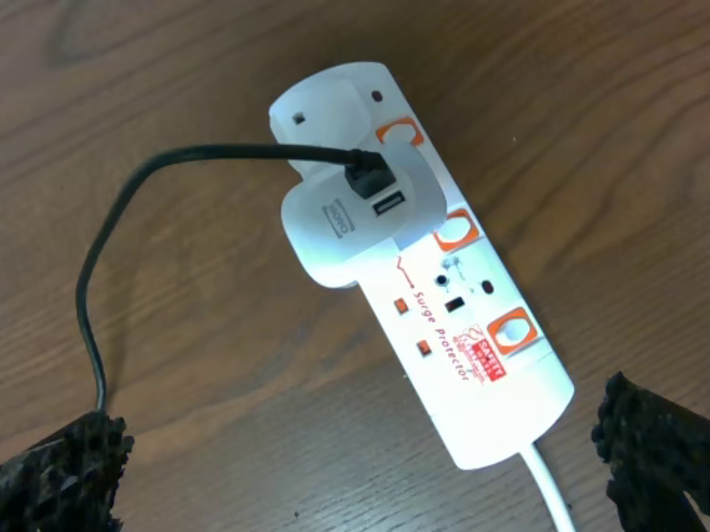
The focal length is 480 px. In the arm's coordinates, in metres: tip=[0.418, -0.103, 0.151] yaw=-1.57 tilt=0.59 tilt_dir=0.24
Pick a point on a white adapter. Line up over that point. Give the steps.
White adapter: pixel (401, 244)
Spot straight below the gripper: (388, 375)
Offset right in the image: about 0.009 m
Offset up in the image: about 0.059 m
Image right, in the arm's axes = (cos(yaw), sin(yaw)) = (cos(-1.57), sin(-1.57)) = (0.001, -1.000)
Image up, in the arm's axes = (-sin(yaw), cos(yaw)) = (1.000, 0.001)
Move = offset right * image right + offset up * image up = 0.009 * (0.001, -1.000) + 0.059 * (1.000, 0.001) = (0.059, -0.009) m
Target = tip + move = (0.418, -0.103) + (0.059, -0.009) = (0.477, -0.112) m
Distance to move = sqrt(0.059^2 + (-0.009)^2) = 0.060 m
Lined up before the move (within 0.02 m)? 0.060 >= 0.02, so no
